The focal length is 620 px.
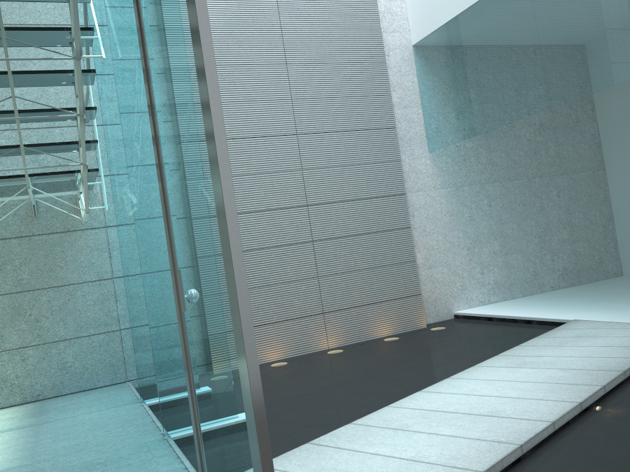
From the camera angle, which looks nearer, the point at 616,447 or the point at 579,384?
the point at 616,447

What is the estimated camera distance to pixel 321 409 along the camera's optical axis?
3.37 m

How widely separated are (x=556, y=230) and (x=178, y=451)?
5118mm

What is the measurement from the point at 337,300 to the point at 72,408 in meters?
2.25

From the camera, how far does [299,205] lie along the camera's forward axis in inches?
208

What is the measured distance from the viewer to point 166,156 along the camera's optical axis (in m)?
2.06

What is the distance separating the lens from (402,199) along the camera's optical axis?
569 cm

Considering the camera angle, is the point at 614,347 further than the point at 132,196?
Yes

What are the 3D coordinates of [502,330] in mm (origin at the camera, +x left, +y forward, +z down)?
(-1497, 4954, 755)

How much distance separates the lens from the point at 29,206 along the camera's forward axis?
466cm

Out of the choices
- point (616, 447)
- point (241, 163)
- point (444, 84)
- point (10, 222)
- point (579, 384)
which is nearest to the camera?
point (616, 447)

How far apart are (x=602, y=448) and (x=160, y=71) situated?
6.62 ft

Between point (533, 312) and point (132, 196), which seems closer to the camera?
point (132, 196)

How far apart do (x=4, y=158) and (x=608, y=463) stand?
4.36 metres

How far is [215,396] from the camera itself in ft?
5.99

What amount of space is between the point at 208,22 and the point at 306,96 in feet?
13.2

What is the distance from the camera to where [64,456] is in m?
2.99

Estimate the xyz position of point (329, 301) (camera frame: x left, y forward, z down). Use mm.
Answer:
(-123, 5328, 563)

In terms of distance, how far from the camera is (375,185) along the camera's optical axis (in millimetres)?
5584

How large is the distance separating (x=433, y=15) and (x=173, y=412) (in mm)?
4453

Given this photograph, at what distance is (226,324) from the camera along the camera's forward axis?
62.6 inches

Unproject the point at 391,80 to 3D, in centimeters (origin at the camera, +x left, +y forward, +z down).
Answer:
(-74, 596, -151)

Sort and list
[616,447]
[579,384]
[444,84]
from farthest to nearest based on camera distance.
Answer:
[444,84] → [579,384] → [616,447]
